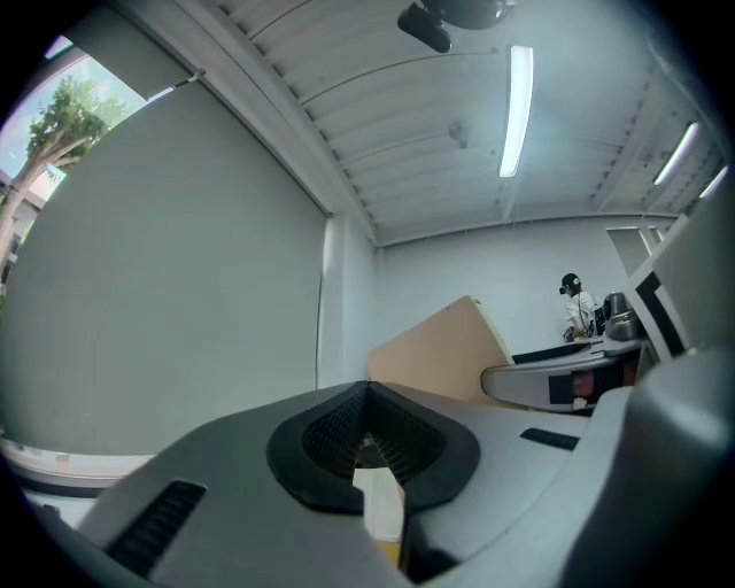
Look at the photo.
- more distant: the spot at pixel x=219, y=366 or the spot at pixel x=378, y=267: the spot at pixel x=378, y=267
- camera depth of the spot at pixel x=471, y=199: 1.99 meters
- farther object (the spot at pixel x=411, y=374 | the spot at pixel x=484, y=204): the spot at pixel x=484, y=204
- the spot at pixel x=426, y=288 depth: 2.35 meters
- the spot at pixel x=283, y=306 distance from viewpoint: 1.10 meters
